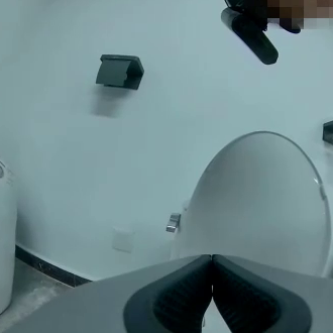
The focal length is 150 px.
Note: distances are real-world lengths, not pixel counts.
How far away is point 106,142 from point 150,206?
34.5cm

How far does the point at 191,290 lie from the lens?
0.075 metres

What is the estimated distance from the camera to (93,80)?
0.748 metres

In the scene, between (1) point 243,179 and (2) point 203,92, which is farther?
(2) point 203,92

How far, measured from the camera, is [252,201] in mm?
282

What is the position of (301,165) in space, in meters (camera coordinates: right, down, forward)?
(0.327, -0.011, 0.280)

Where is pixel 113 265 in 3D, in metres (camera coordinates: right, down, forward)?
(-0.277, 0.459, 0.656)

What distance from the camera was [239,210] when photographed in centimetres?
28.1

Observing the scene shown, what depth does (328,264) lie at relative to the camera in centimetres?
48.3

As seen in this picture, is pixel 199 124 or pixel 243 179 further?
pixel 199 124

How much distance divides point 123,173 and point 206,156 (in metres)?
0.365

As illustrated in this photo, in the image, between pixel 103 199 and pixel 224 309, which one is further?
pixel 103 199

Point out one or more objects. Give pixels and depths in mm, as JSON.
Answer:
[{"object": "raised lid", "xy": [262, 198], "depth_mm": 280}]

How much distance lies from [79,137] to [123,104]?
0.262 meters

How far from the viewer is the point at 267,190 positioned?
0.928ft

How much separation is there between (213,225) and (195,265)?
214 mm

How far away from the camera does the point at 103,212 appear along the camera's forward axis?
0.682m

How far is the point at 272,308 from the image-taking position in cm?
3.7
